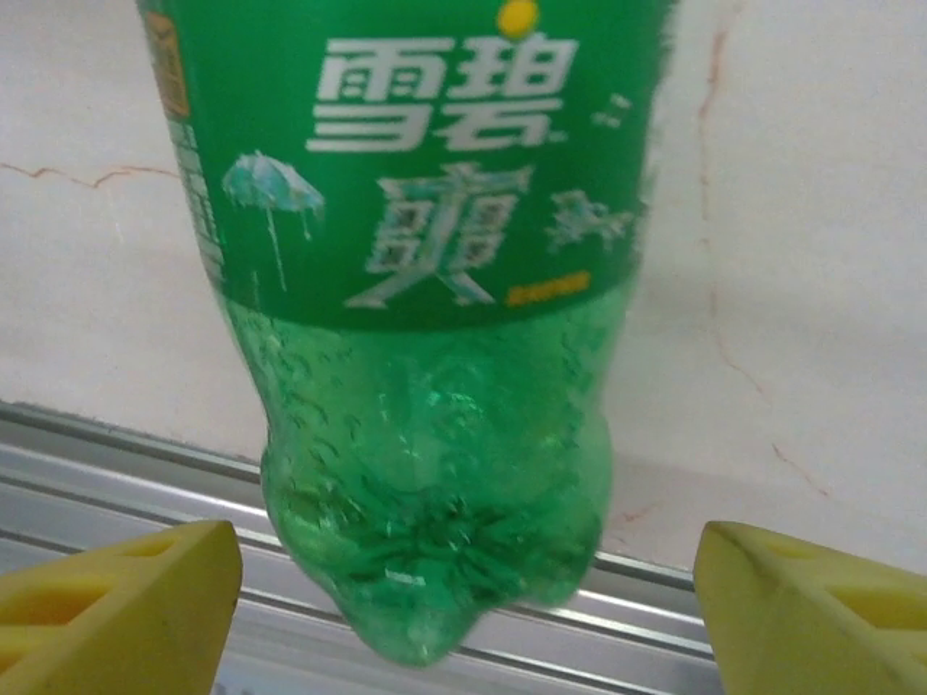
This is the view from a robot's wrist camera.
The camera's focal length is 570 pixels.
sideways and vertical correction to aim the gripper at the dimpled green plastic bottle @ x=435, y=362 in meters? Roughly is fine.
0.00 left / 0.04 up
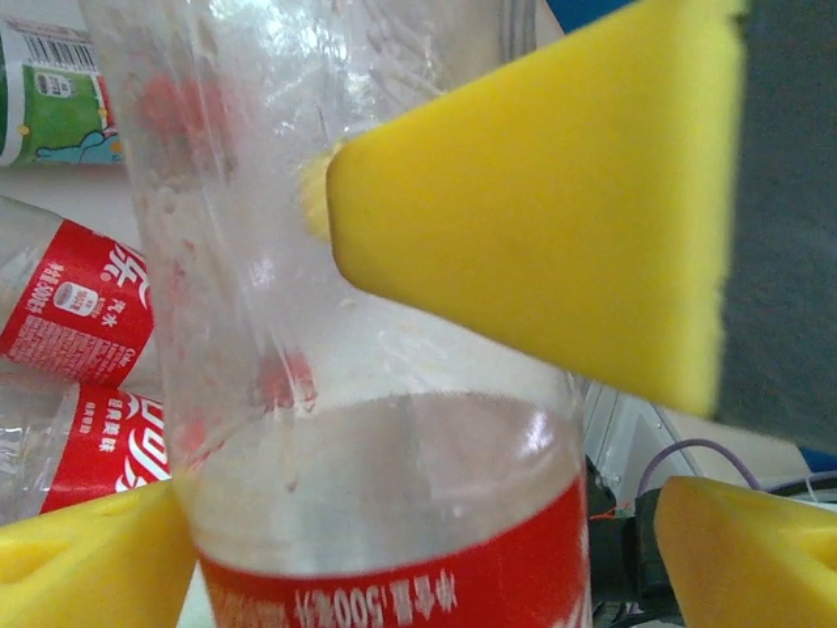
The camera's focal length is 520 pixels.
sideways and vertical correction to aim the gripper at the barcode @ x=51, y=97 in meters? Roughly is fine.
0.16 left / 0.06 up
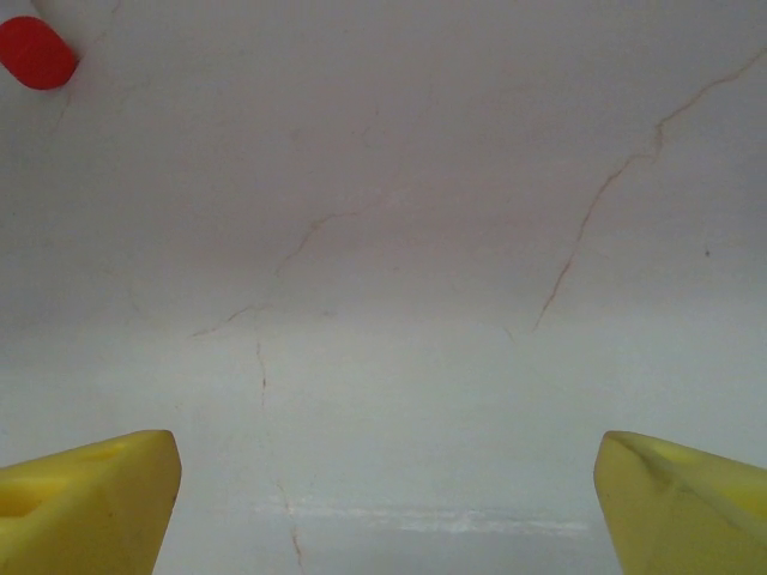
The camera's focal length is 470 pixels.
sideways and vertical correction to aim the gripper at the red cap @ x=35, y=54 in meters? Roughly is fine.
0.17 left / 0.07 up
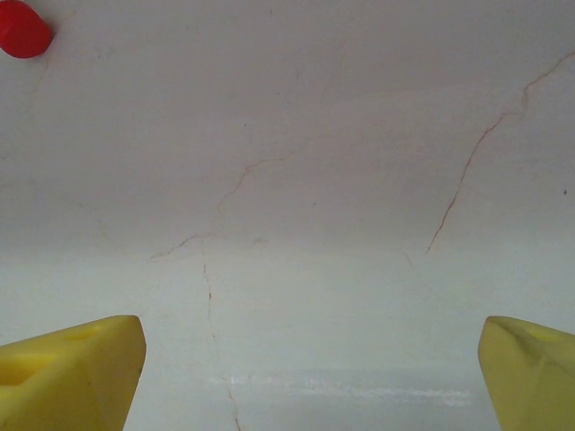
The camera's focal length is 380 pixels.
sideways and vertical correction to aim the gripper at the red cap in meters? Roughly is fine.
0.18 left / 0.06 up
